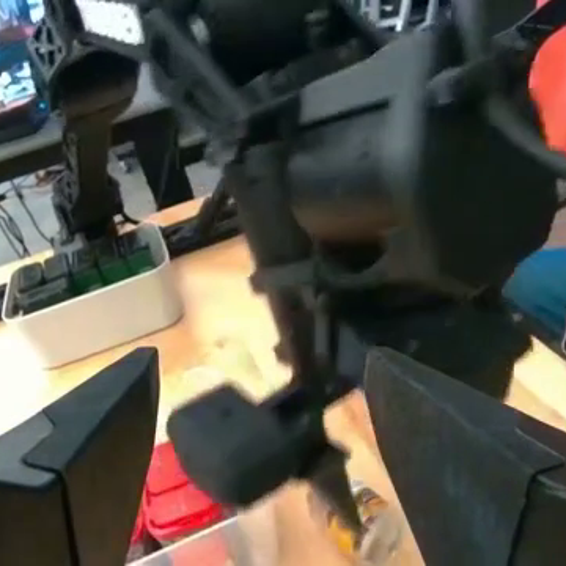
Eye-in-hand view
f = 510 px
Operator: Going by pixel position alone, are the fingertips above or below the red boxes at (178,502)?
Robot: Above
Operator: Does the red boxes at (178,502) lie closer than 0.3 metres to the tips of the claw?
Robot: Yes
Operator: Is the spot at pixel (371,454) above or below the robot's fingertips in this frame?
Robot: Below
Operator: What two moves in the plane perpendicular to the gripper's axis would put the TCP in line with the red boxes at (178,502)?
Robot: 0.033 metres to the left, 0.169 metres down
